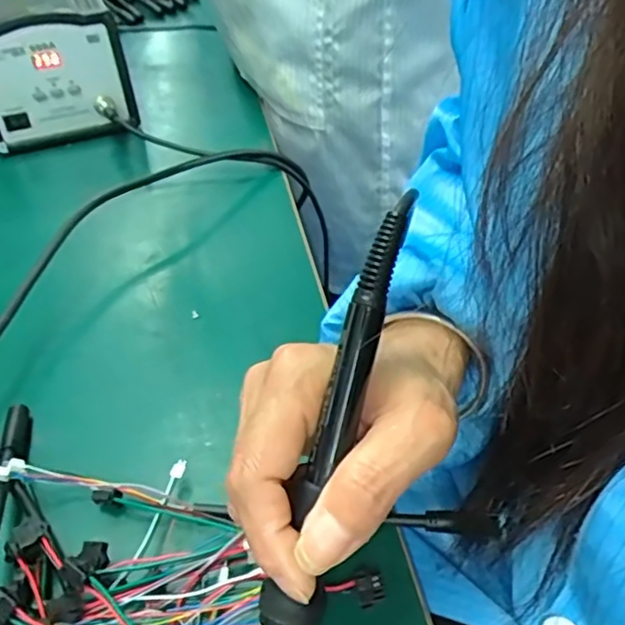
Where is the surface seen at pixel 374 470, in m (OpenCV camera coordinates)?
(0.020, 0.050, 0.199)

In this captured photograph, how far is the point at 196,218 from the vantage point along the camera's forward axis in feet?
1.656

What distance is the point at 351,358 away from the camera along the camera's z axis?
0.209 meters

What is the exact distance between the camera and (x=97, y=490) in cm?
30.8

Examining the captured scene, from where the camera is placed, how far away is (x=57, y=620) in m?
0.243

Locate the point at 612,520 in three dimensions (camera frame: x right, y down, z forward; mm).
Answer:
(88, 61, 184)

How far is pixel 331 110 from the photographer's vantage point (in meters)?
0.558

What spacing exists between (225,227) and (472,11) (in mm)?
287

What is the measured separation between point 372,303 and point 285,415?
0.047m

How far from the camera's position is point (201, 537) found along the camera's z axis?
0.292m

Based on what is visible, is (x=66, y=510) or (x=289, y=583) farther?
(x=66, y=510)

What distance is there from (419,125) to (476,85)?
32.1cm

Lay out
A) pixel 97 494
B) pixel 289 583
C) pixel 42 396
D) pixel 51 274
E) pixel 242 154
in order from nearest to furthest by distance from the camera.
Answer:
pixel 289 583 → pixel 97 494 → pixel 42 396 → pixel 51 274 → pixel 242 154

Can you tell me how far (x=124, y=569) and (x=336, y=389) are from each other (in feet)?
0.453

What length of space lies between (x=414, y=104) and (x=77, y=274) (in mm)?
330

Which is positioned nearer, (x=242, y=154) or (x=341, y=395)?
(x=341, y=395)

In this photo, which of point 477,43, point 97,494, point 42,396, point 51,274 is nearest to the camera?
point 477,43

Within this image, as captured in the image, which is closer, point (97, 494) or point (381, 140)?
point (97, 494)

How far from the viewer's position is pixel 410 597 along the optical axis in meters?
0.272

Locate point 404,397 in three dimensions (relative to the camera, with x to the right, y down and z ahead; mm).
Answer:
(32, 30, 218)

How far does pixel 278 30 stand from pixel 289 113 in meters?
0.074

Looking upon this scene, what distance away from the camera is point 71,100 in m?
0.578

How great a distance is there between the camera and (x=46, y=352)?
39.2 centimetres
